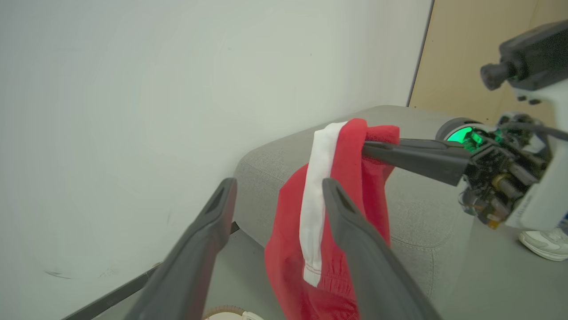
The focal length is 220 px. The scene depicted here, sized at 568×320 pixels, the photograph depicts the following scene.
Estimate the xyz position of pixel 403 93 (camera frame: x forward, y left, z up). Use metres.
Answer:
(1.516, -0.844, 0.429)

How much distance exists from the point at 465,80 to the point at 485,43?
0.244m

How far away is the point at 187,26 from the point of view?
17.53 inches

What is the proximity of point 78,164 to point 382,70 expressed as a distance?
51.20 inches

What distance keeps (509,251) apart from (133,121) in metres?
1.187

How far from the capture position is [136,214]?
0.506 m

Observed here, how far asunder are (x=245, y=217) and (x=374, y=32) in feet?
3.164

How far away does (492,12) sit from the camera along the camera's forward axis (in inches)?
48.05

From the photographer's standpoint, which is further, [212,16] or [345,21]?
[345,21]

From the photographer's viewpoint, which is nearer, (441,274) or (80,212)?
(441,274)

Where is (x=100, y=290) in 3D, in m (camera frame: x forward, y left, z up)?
(0.498, 0.446, -0.334)

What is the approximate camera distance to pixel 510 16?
46.58 inches

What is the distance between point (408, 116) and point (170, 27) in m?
0.929

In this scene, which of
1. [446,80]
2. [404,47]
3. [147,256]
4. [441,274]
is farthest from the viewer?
[446,80]

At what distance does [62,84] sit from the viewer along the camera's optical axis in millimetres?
341

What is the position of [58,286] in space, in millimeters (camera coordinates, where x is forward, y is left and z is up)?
(427, 483, -285)

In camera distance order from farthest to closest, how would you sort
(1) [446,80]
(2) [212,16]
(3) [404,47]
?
(1) [446,80] > (3) [404,47] > (2) [212,16]

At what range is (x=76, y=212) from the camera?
1.362 ft

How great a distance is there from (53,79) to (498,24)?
79.74 inches

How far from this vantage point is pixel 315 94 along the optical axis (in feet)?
2.691

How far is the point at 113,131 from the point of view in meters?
0.418

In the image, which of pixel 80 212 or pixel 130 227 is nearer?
pixel 80 212

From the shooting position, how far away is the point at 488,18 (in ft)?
4.076
